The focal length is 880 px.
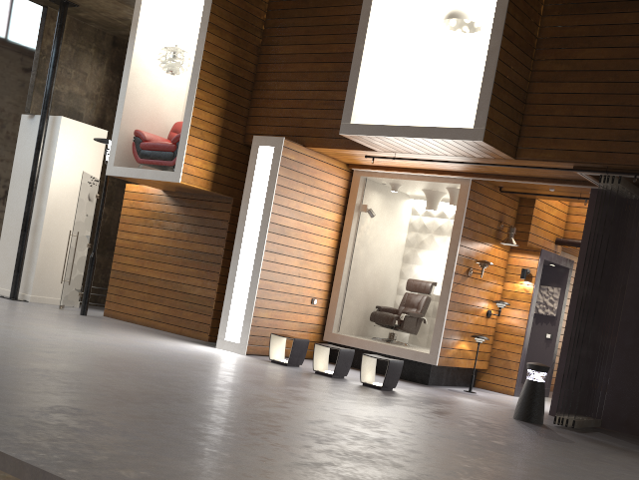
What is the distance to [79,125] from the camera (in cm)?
1544

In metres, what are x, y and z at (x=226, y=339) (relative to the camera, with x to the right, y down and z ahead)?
(-1.32, 1.42, 12.49)

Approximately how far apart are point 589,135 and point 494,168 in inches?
62.9

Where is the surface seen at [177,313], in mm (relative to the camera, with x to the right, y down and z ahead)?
(-2225, 1159, 13797)

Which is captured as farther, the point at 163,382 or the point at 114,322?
the point at 114,322

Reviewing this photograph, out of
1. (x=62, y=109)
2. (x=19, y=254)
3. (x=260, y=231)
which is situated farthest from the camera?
(x=62, y=109)

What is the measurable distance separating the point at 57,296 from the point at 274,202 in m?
5.19

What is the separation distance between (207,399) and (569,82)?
19.7 ft

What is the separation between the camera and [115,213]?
17211 mm

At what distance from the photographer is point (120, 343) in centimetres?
1073

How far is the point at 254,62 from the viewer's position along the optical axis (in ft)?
44.4

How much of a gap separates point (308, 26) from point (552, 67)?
3911 millimetres

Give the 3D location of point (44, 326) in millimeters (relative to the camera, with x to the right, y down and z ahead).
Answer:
(-3504, 1103, 11137)

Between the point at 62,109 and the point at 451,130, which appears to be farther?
the point at 62,109

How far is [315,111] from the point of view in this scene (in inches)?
504

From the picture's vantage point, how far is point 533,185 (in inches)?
494

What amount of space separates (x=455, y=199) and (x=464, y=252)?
0.94m

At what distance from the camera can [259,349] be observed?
12499 mm

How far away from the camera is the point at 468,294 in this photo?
511 inches

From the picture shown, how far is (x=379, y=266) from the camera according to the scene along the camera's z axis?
14437mm

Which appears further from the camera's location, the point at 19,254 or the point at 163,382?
the point at 19,254

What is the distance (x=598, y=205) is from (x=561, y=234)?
14.5 feet

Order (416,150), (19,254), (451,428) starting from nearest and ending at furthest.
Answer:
(451,428) → (416,150) → (19,254)
